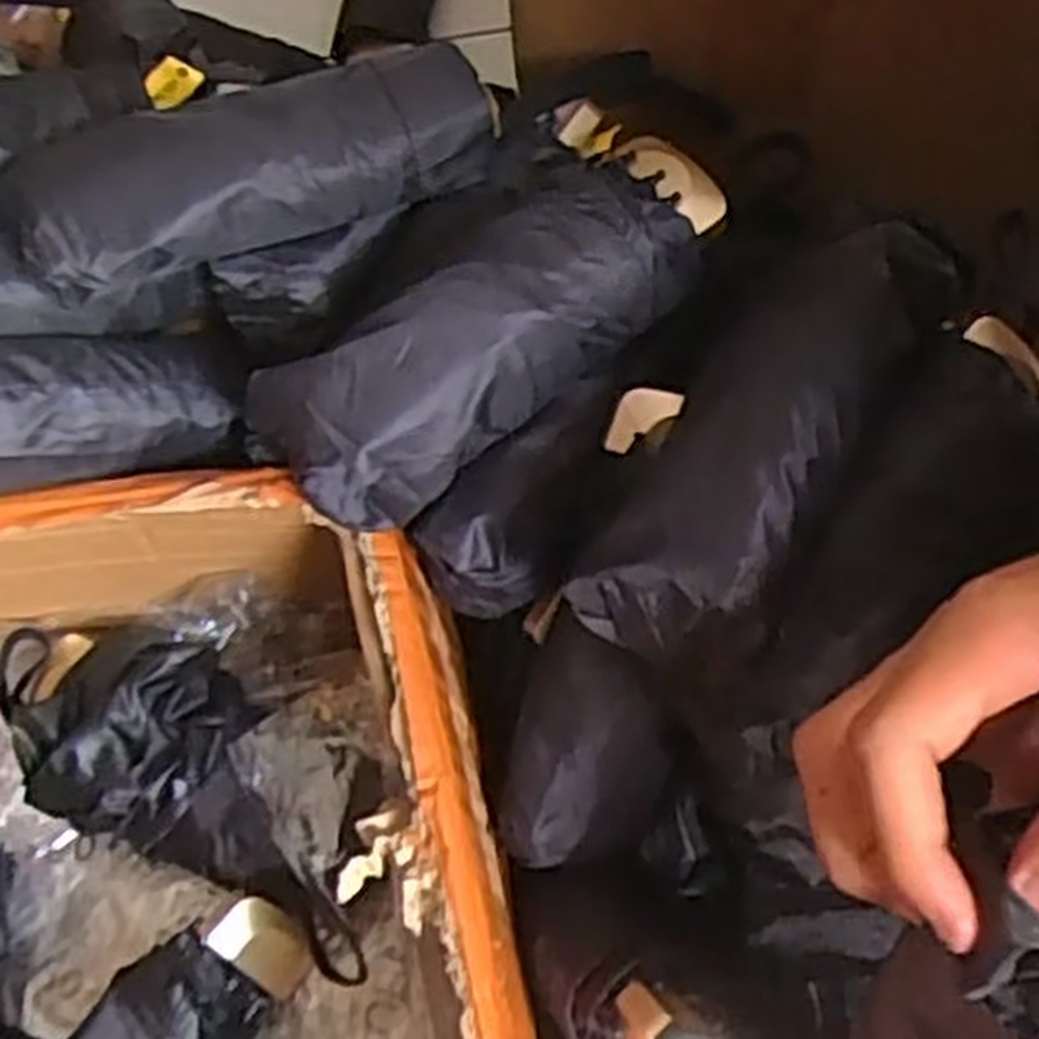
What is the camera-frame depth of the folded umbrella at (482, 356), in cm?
40.2
